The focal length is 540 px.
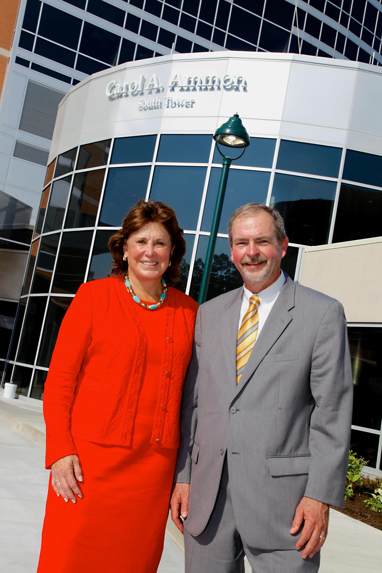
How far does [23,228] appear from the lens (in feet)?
68.5

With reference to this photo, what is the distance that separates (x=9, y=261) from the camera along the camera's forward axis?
2108 cm

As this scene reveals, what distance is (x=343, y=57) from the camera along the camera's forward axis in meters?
30.3

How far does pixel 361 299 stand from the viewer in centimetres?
1005

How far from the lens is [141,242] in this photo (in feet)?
9.59

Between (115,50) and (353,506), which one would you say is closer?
(353,506)

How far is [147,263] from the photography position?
9.55ft

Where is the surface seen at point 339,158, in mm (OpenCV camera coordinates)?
(3416, -2949, 12461)

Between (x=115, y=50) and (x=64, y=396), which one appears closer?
(x=64, y=396)

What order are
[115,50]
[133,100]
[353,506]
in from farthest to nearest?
[115,50] > [133,100] > [353,506]

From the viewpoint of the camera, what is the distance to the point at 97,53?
25797mm

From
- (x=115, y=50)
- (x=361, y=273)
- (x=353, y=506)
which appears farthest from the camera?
(x=115, y=50)

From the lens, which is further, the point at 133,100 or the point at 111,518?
the point at 133,100

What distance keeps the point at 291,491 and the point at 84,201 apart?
13204mm

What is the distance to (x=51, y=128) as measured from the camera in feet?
87.3

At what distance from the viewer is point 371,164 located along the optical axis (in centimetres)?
1250

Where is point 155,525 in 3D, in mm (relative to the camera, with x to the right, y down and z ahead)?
(-182, 1236, 2797)

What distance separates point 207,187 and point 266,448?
35.3 ft

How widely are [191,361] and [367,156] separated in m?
10.9

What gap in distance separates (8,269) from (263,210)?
19.8 meters

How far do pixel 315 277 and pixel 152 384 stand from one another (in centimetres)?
898

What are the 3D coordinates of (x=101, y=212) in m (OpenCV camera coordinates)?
(-2.34, -1.93, 14.16)

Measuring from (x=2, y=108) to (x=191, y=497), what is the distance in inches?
1030
